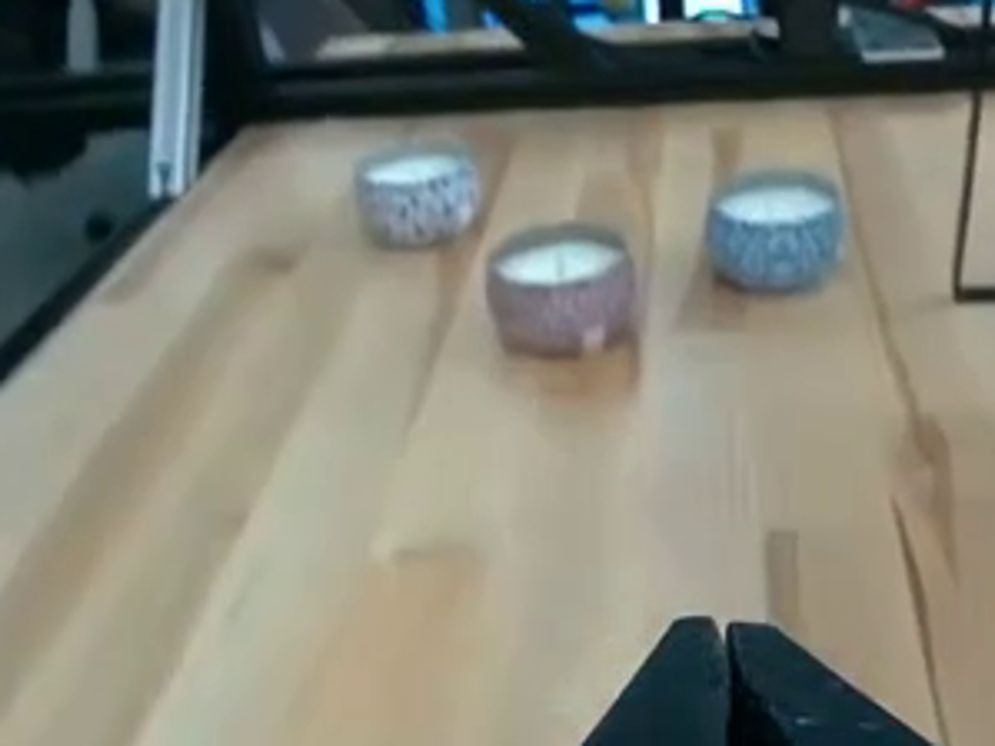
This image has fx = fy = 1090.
(1) The white candle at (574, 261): which way does the small cup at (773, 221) have to move to get there, right or left?
Solution: Left
(2) For grasp planning: is the width of the small cup less than 3.7 inches?
Solution: Yep
